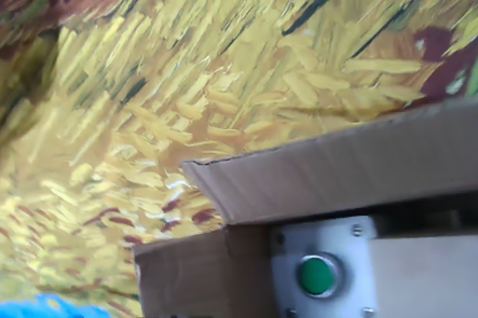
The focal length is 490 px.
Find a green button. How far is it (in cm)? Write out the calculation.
Location: (318, 279)
Edge pixels: (306, 260), (324, 292)
Size in pixels = √((324 - 306)² + (292 - 260)²) = 37 px
Actual size ≈ 2.2 cm
Distance = focal length · actual size / size in pixels = 490 · 2.2 / 37 = 29.1 cm
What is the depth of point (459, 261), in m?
0.25
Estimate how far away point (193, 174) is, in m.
0.26
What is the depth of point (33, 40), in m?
0.56
